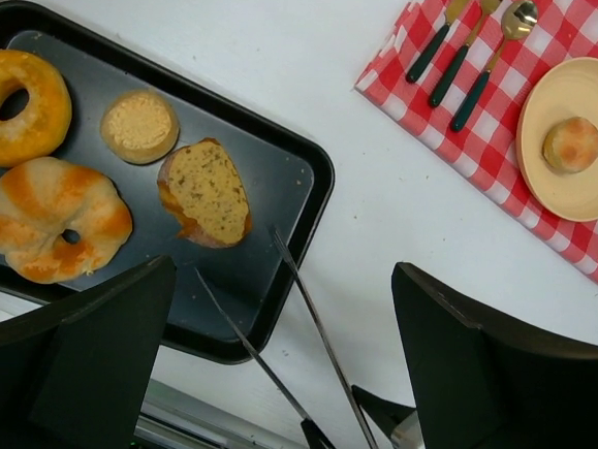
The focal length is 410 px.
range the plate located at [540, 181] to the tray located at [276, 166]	33 cm.
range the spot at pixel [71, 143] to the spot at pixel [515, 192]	49 cm.
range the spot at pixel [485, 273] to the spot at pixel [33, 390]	51 cm.
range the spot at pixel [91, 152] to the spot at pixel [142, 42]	12 cm.
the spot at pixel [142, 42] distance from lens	38 cm.
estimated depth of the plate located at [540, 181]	50 cm.
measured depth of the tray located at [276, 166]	42 cm.
